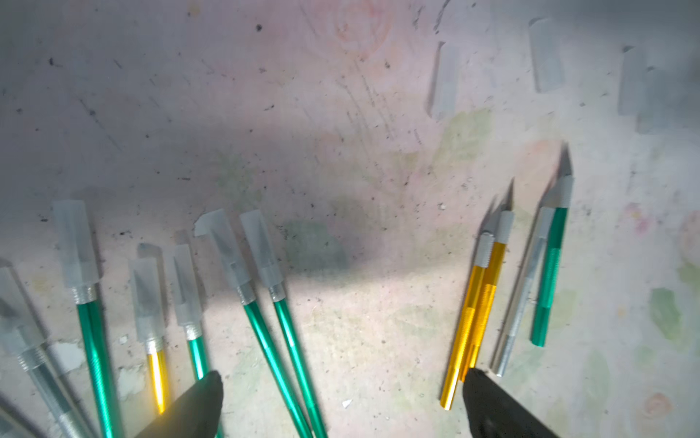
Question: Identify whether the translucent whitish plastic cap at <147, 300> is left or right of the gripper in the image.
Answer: For alignment with the translucent whitish plastic cap at <147, 300>, the direction of travel is left.

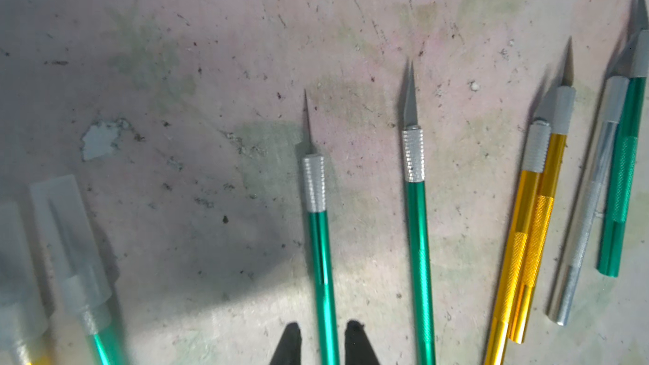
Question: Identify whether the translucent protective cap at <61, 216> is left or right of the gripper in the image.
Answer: For alignment with the translucent protective cap at <61, 216>, the direction of travel is left.

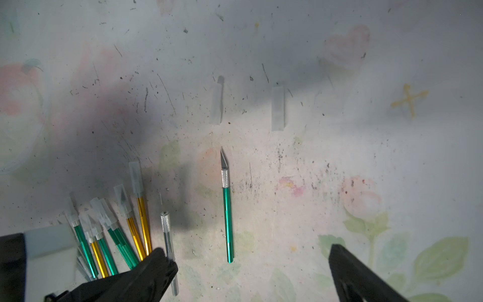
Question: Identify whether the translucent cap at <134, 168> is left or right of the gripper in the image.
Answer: For alignment with the translucent cap at <134, 168>, the direction of travel is left.

